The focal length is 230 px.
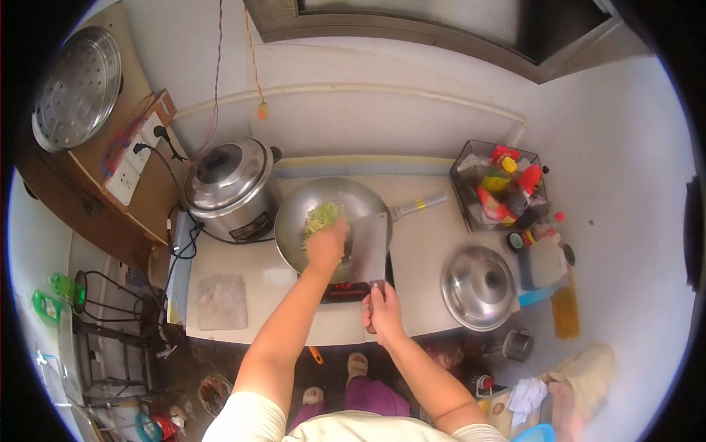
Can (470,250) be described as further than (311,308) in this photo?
Yes

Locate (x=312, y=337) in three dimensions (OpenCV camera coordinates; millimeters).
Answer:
(-145, 343, 686)

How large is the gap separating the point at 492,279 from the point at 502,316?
0.153 metres

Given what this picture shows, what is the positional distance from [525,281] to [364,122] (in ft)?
2.721

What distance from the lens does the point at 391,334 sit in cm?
36.2

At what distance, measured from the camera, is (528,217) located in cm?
67.4

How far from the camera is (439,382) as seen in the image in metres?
0.300

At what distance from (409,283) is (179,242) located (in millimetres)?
832

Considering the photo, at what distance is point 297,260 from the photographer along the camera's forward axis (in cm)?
60.7

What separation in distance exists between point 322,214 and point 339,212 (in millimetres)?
59

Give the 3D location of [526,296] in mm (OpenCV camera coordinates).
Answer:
(648, 240, 660)

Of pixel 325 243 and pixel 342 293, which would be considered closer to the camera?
pixel 325 243

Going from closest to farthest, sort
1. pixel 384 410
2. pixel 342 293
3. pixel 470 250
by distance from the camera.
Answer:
pixel 384 410, pixel 342 293, pixel 470 250

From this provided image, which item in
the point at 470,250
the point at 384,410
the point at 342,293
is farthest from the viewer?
the point at 470,250

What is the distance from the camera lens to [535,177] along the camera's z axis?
25.47 inches

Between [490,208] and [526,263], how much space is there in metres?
0.275

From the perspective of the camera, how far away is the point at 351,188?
0.624 m

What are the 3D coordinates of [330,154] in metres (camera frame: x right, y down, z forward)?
(-0.098, -0.302, 0.827)

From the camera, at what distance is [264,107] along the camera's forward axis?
510 mm

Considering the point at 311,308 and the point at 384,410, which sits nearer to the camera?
the point at 311,308

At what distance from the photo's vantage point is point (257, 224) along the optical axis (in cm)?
61.4

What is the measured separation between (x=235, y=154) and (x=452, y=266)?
75.9cm

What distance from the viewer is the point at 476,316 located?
667 millimetres
